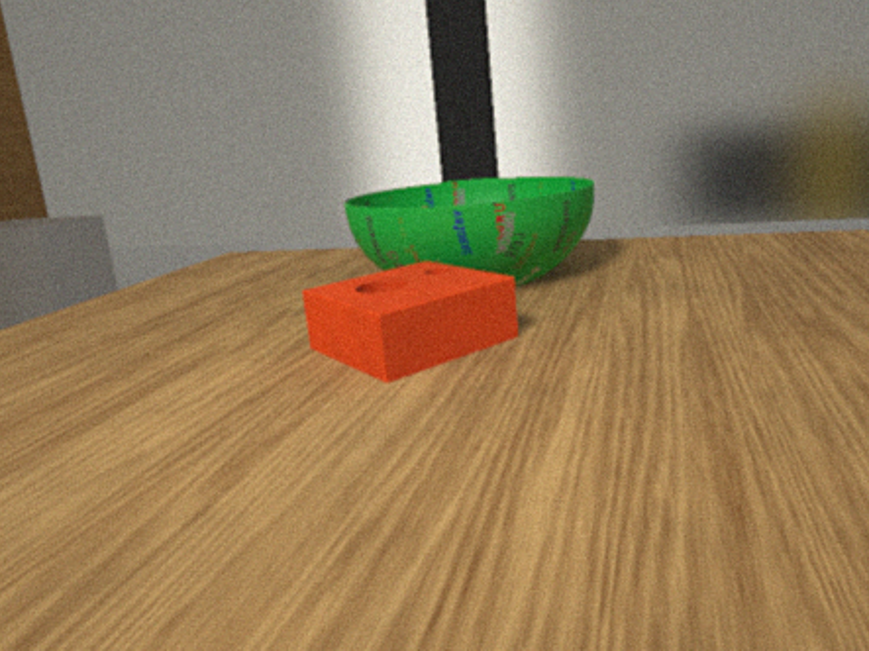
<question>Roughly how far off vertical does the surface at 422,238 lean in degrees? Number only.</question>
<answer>13</answer>
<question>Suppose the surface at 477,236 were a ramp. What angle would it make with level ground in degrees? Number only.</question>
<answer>76</answer>
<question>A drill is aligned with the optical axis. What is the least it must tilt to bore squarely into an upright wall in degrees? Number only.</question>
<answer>17</answer>
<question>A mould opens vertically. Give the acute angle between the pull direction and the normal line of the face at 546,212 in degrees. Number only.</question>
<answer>85</answer>
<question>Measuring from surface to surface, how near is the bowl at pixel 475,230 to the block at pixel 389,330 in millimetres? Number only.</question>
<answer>13</answer>
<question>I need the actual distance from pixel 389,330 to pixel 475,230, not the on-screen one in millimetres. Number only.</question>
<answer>119</answer>
